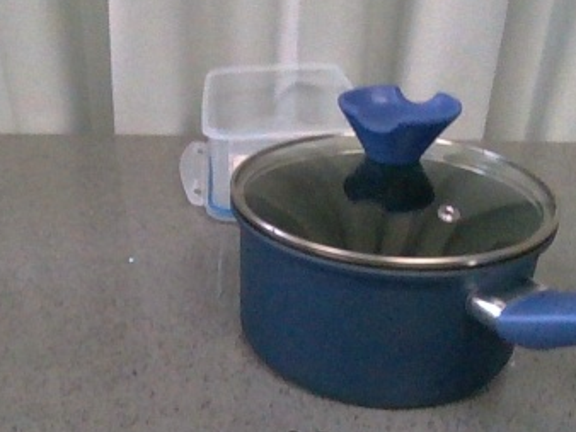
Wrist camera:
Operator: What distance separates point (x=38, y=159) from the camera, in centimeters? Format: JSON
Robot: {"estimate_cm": 66.3}
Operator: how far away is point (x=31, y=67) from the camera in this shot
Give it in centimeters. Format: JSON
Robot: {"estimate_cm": 70.7}
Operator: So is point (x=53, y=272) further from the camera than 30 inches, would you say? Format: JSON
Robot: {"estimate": false}
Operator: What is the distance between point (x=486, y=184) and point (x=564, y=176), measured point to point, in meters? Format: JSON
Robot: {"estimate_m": 0.327}
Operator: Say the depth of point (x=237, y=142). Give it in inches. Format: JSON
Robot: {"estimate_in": 20.4}
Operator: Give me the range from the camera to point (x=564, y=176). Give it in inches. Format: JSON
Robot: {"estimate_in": 26.2}
